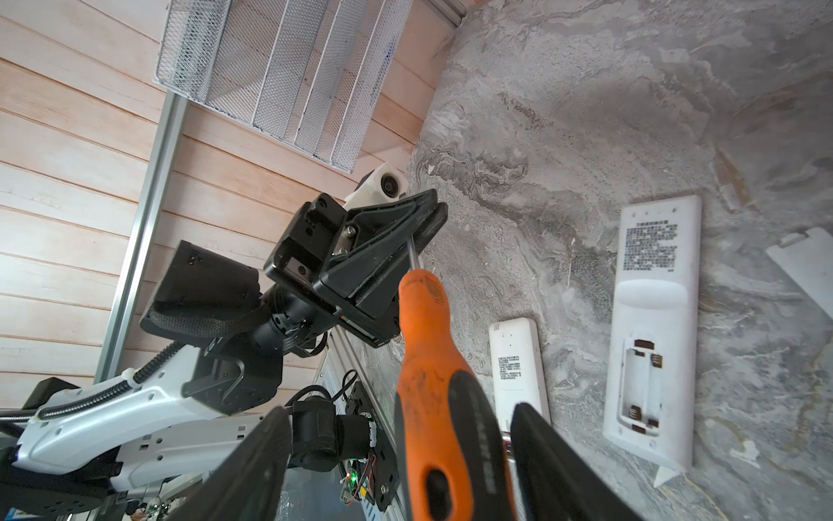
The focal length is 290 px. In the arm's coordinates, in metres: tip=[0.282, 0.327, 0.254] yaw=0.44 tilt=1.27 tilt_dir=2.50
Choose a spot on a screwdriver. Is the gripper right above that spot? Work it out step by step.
Screwdriver: at (433, 343)
Where the gripper would land: (654, 429)
Error right in the image ≈ 0.017 m (as if seen from straight overhead; perspective puts the point's pixel left of the landing spot)
Error up in the image ≈ 0.021 m
Image right, in the arm's axes = (cos(yaw), sin(yaw)) = (cos(0.44), sin(0.44)) = (0.905, 0.426)
Image up, in the arm's axes = (-sin(yaw), cos(yaw)) = (-0.426, 0.905)
Move = error right × image right + error up × image up = 0.017 × (0.905, 0.426) + 0.021 × (-0.426, 0.905) = (0.006, 0.026) m
Goal = tip + move = (0.282, 0.327) + (0.006, 0.026) = (0.288, 0.353) m
Distance to move = √(0.006² + 0.026²) = 0.027 m
Lined up (within 0.02 m)? 0.027 ≥ 0.02, so no
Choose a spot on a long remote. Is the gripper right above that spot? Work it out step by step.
Long remote: at (649, 293)
Where the gripper would land: (654, 429)
Error right in the image ≈ 0.029 m
Error up in the image ≈ 0.083 m
Image right, in the arm's axes = (cos(yaw), sin(yaw)) = (cos(0.44), sin(0.44)) = (0.905, 0.426)
Image up, in the arm's axes = (-sin(yaw), cos(yaw)) = (-0.426, 0.905)
Move = error right × image right + error up × image up = 0.029 × (0.905, 0.426) + 0.083 × (-0.426, 0.905) = (-0.009, 0.087) m
Goal = tip + move = (0.282, 0.327) + (-0.009, 0.087) = (0.273, 0.414) m
Distance to move = √((-0.009)² + 0.087²) = 0.087 m
Lined up (within 0.02 m)? 0.087 ≥ 0.02, so no
